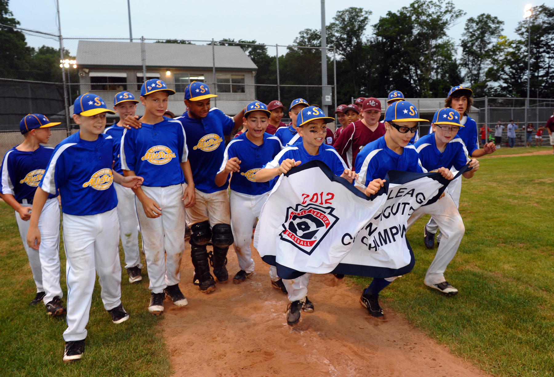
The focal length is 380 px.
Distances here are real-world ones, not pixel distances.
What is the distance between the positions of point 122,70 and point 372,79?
41.7 meters

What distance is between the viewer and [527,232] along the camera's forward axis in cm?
713

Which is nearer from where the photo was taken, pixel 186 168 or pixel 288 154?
pixel 288 154

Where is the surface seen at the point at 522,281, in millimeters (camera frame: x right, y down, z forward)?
(3305, 1244, 5082)

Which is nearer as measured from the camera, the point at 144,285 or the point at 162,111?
the point at 162,111

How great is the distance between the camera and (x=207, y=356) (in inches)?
145

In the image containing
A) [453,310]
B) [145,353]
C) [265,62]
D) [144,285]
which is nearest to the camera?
[145,353]

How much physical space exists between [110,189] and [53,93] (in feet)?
36.1

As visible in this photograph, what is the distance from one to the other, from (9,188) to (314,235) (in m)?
3.78

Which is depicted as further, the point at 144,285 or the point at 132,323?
the point at 144,285

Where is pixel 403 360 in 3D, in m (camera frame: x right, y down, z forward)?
(1.19, 1.61, 3.55)

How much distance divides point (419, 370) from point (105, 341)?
124 inches

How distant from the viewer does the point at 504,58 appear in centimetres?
4825

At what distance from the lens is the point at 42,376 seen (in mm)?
3408

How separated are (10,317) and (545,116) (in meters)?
35.2

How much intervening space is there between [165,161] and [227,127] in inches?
55.6

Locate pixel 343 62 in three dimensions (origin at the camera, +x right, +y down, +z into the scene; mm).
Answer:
(9385, -17708, 53219)

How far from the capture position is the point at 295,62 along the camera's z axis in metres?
16.8

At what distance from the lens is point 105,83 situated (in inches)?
596

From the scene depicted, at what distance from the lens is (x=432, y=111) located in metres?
27.9

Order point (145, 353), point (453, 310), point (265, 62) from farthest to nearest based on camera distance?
point (265, 62) → point (453, 310) → point (145, 353)

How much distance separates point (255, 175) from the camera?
4879 millimetres

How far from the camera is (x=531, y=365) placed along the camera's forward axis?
11.0 ft
